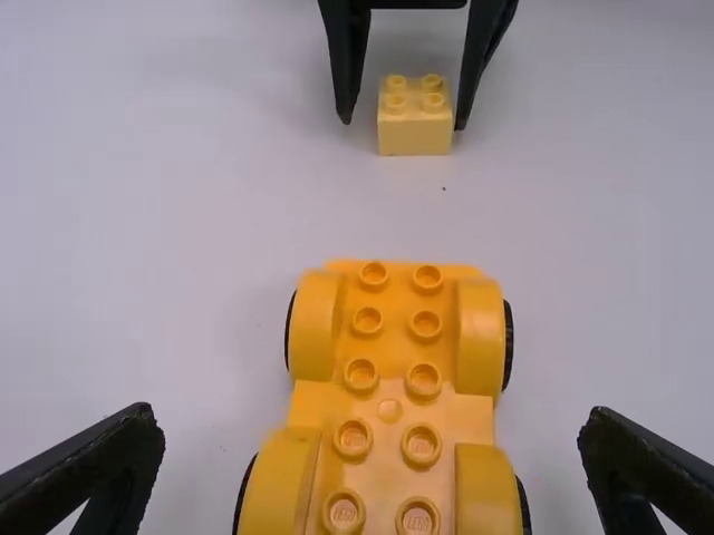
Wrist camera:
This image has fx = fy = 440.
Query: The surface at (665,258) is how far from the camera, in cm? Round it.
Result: 16 centimetres
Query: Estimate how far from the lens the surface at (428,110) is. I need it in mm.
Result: 188 millimetres
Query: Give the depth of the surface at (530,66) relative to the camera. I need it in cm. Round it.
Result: 25 centimetres
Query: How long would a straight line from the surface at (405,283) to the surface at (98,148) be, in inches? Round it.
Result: 7 inches
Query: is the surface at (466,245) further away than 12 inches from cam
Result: no
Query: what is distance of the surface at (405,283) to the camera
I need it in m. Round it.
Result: 0.13 metres
